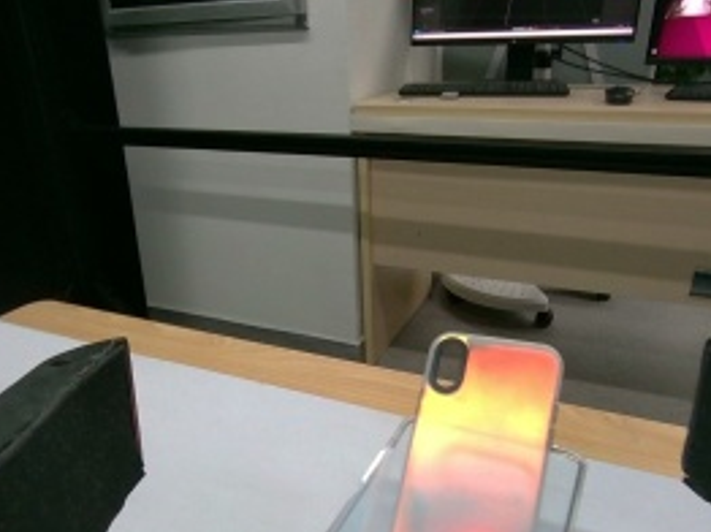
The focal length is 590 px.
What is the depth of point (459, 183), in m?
1.44
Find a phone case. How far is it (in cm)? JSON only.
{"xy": [484, 422], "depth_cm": 31.0}
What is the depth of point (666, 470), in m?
0.42
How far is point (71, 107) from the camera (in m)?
1.47
